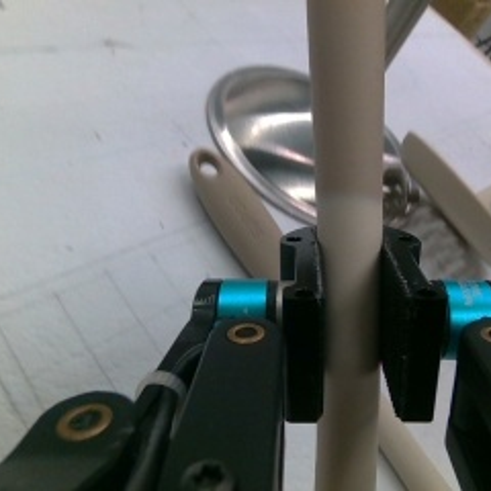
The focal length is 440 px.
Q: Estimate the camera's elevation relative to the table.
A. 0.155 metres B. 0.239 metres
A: A. 0.155 metres
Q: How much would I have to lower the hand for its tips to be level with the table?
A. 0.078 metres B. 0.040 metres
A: A. 0.078 metres
